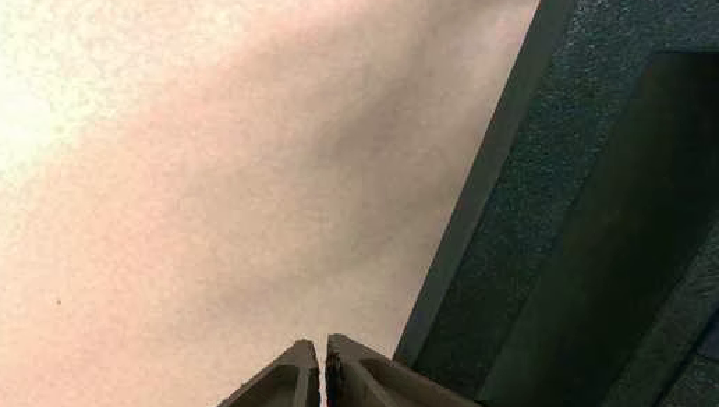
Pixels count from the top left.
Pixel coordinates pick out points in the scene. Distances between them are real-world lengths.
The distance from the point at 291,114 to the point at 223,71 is 25 mm.
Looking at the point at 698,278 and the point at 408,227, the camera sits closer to the point at 698,278.
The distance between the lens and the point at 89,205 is 208 mm.
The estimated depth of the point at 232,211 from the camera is 208 mm.
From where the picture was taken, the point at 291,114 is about 196 mm away.
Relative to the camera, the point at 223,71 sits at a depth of 191 mm.
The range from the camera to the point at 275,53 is 189 mm.
